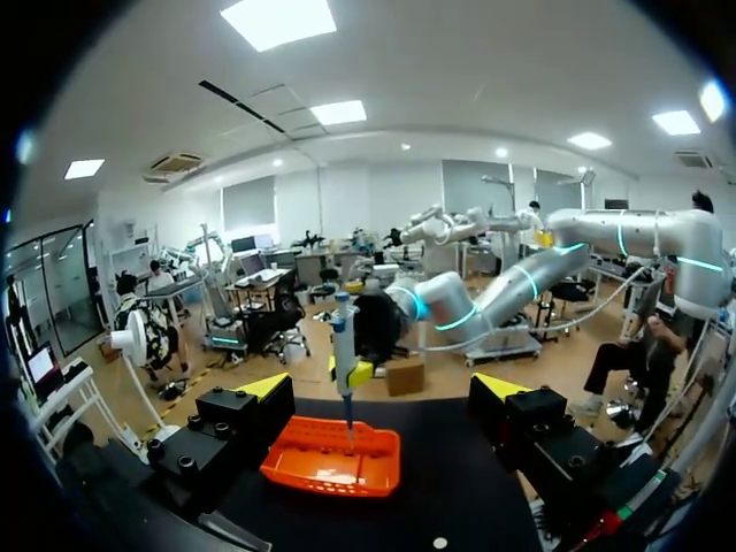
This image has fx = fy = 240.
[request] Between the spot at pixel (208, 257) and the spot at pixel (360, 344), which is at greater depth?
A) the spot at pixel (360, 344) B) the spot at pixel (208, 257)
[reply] B)
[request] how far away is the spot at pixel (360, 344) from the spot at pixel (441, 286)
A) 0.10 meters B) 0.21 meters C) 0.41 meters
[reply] B)
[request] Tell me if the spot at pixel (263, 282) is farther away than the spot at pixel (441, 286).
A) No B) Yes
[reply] B)
